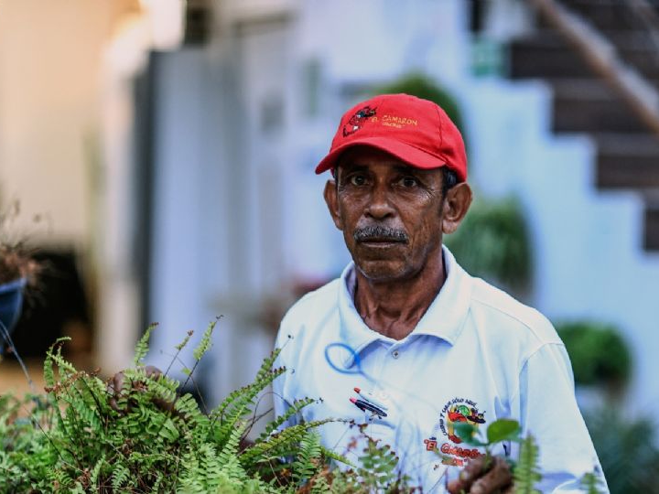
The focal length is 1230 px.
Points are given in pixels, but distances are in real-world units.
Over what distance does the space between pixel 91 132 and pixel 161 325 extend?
149 inches

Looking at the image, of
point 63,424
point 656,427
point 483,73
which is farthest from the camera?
point 483,73

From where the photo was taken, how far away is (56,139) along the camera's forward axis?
1212 cm

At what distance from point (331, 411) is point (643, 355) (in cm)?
313

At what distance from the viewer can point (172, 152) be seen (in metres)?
8.81

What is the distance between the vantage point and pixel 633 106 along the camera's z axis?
4808 mm

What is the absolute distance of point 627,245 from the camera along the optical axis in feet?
17.0

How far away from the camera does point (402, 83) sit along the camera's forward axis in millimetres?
6152

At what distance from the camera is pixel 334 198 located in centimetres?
245

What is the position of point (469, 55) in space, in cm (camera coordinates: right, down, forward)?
(70, -95, 609)

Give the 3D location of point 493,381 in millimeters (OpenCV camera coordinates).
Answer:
(290, 238, 2158)

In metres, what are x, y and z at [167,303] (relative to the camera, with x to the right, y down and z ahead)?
(-1.15, 0.40, 8.76)

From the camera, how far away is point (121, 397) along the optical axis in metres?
2.07

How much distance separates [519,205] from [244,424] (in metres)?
3.90

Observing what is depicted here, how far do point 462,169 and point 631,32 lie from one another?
14.3 ft

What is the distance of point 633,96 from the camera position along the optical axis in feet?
15.7

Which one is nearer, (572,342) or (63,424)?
(63,424)

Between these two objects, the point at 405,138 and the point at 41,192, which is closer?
the point at 405,138

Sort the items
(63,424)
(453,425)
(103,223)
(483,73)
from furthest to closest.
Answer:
1. (103,223)
2. (483,73)
3. (63,424)
4. (453,425)

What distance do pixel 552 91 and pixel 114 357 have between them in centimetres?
542

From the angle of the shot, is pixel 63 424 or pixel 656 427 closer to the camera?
pixel 63 424

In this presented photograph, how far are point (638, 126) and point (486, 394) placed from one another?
4055 millimetres

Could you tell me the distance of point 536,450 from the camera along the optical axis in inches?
65.9
